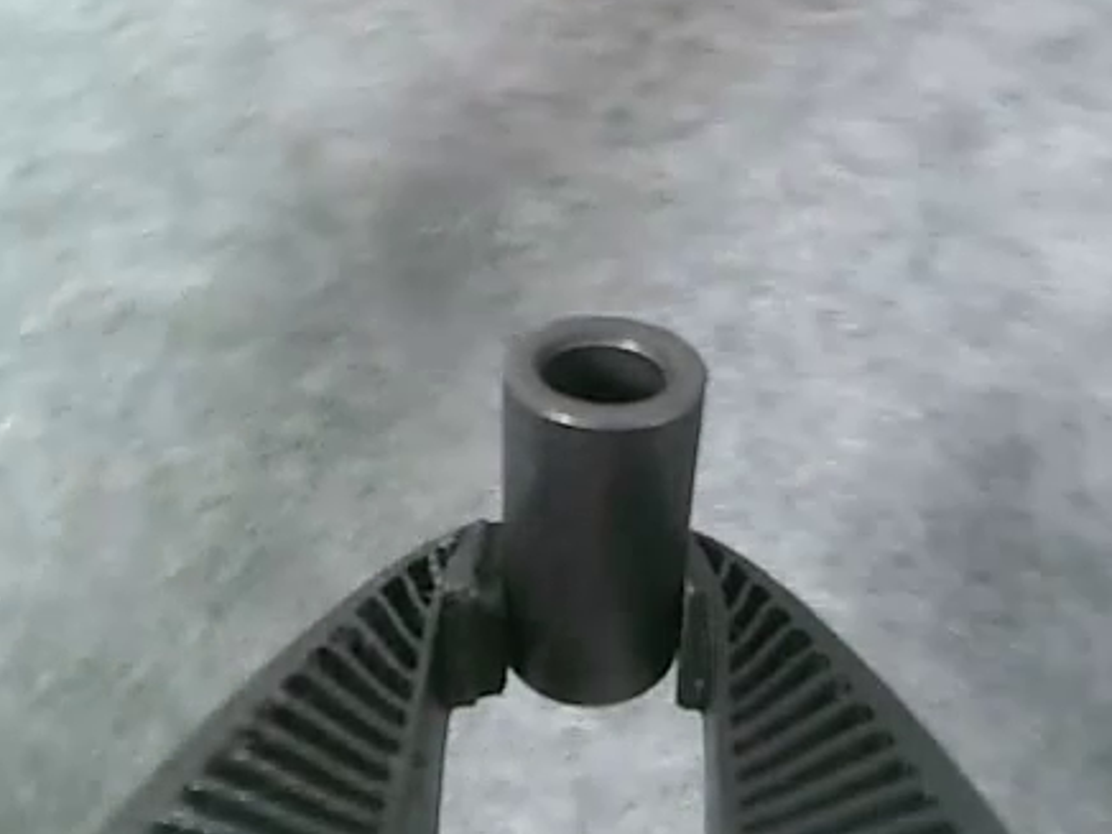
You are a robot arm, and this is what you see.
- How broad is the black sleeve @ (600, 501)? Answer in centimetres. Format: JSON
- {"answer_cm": 1.9}
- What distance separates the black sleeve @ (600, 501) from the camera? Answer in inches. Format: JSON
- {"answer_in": 4.4}
